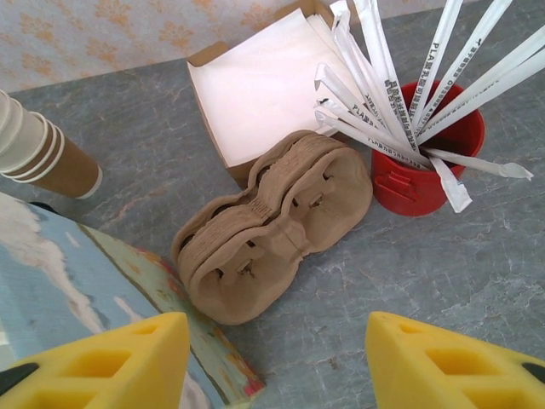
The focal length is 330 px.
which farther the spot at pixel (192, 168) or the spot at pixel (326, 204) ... spot at pixel (192, 168)
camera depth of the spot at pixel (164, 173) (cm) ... 48.8
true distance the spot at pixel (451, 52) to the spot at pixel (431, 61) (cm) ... 20.2
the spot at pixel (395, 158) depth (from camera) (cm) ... 29.7
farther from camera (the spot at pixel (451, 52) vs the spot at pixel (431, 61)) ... spot at pixel (451, 52)
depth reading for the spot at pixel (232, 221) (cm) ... 31.5
